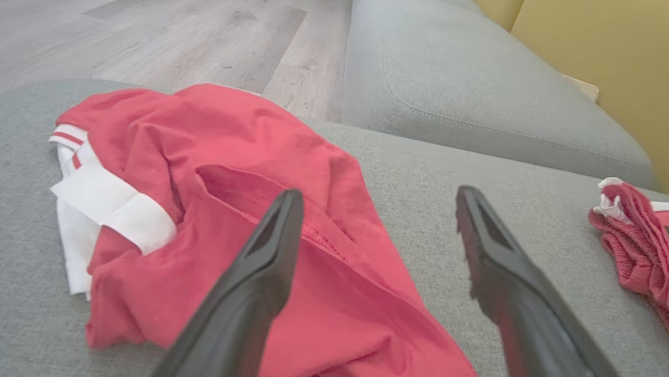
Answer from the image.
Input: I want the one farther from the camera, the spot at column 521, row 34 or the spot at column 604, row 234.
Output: the spot at column 521, row 34
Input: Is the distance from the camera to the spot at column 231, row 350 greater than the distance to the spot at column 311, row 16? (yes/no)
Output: no
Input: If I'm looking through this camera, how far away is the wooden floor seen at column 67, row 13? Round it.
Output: about 141cm
